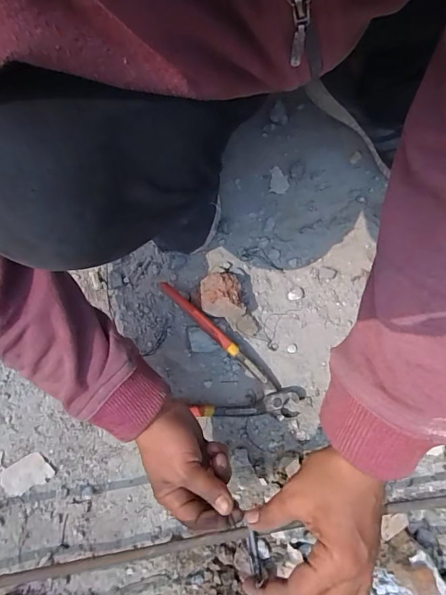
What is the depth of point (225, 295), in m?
0.475
